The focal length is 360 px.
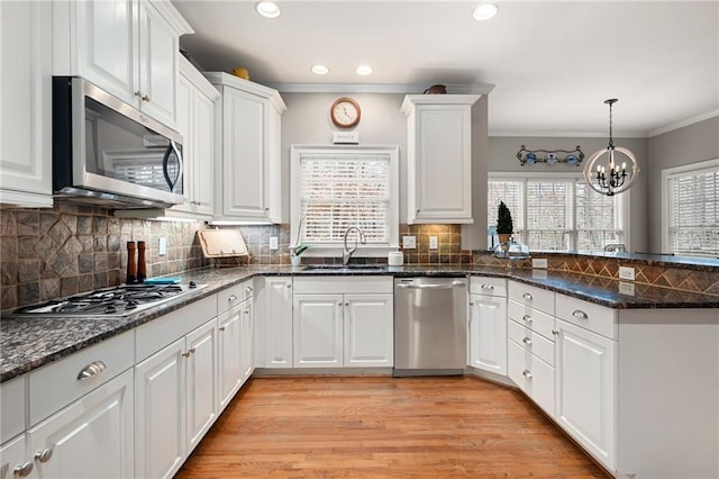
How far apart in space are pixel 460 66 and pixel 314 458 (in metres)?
3.27

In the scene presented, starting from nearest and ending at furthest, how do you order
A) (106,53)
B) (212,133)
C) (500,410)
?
(106,53), (500,410), (212,133)

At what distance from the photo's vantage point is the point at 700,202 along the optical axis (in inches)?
201

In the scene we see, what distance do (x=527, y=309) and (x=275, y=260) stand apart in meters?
2.31

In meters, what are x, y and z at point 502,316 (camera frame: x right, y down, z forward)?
(1.15, 0.62, 2.85)

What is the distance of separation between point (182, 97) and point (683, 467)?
345cm

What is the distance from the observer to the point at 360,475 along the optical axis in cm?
182

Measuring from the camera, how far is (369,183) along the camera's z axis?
3621 mm

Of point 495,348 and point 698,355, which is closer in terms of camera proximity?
point 698,355

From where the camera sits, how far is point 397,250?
3.61 m

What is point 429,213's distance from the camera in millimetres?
3373

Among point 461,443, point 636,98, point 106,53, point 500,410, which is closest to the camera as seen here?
point 106,53

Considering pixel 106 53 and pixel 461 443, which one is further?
pixel 461 443

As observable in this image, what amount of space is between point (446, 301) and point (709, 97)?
4.29 metres

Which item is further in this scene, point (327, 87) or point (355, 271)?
point (327, 87)

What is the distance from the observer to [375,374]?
310 cm

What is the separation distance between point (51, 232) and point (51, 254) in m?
0.10

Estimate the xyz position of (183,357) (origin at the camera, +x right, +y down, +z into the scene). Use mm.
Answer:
(-847, 565, 1717)

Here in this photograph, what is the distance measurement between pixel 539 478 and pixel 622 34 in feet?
10.5

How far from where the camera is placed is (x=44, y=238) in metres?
1.62

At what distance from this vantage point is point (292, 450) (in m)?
2.03

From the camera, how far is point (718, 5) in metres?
2.47

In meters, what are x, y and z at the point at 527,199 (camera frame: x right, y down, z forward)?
(2.74, -0.65, 5.81)
